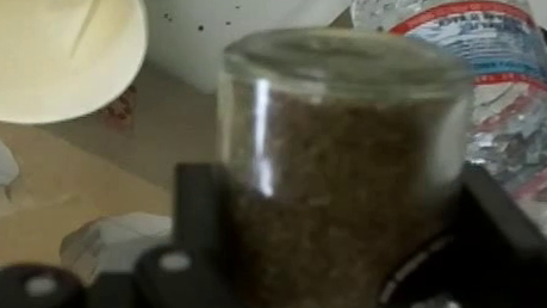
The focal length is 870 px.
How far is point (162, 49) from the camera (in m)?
0.432
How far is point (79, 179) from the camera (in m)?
0.387
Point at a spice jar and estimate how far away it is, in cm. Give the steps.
Location: (345, 102)
Edge pixels: (228, 204), (439, 230)
Size in the image = √((439 − 228)² + (230 − 204)²) = 213 px
Real size ≈ 3.4 cm
Distance from the camera = focal length × real size / size in the image = 870 × 3.4 / 213 = 13.9 cm
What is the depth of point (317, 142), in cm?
13.5
